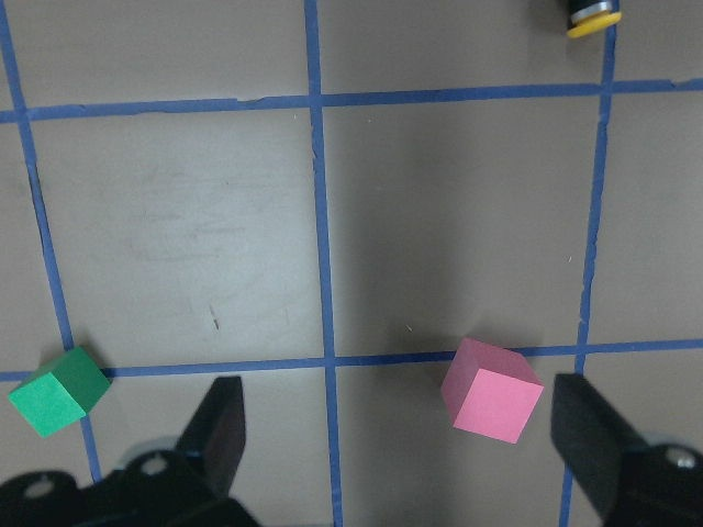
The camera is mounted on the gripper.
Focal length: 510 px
Robot, how far forward along the gripper's pointing direction is the pink cube near (491, 389) from your fingertips? Use a full sentence.
Answer:
Counting only the direction the gripper points, the pink cube near (491, 389) is ahead of the jaw tips by 25.8 centimetres.
how far to the green cube near (59, 394) from gripper tips in each direction
Use a full sentence.
Answer:
In the tool frame, the green cube near (59, 394) is offset from the fingertips by 27.2 centimetres to the left, 12.9 centimetres down and 24.8 centimetres forward.
Give the up/down error between the gripper's forward axis and the pink cube near (491, 389), measured in the wrist camera view. Use a full sentence.
Answer:
Relative to where the jaws point in the wrist view, the pink cube near (491, 389) is 12.4 centimetres down.
Horizontal alignment with the pink cube near (491, 389) requires moving which way, left or right? Use a full sentence.
Answer:
The side of the gripper that the pink cube near (491, 389) is on is the right.
